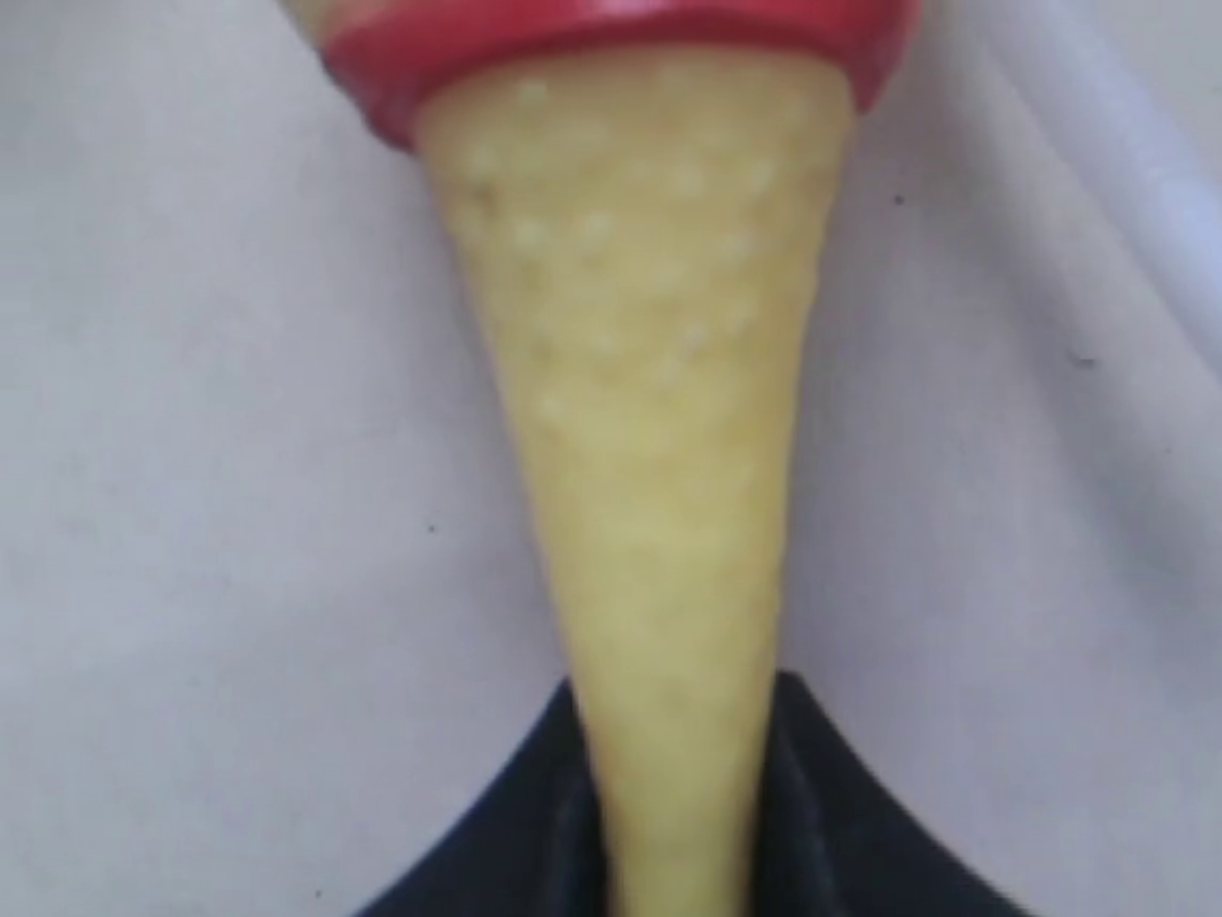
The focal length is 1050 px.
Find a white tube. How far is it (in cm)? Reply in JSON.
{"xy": [1133, 159], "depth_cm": 16.4}
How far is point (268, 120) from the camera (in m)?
0.146
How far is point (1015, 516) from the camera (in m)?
0.160
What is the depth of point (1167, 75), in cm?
16.5
